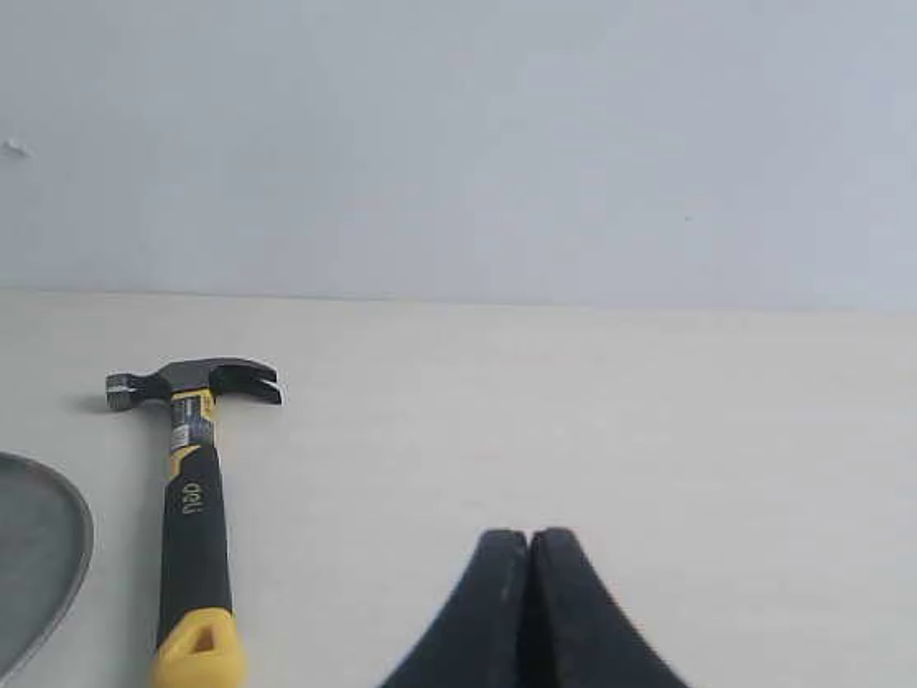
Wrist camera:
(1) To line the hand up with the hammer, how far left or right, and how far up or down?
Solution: left 12.6 cm, down 14.7 cm
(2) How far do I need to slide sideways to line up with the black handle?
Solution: left 14.4 cm
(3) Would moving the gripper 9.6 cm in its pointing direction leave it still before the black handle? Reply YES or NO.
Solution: YES
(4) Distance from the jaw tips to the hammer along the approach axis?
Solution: 16.0 cm
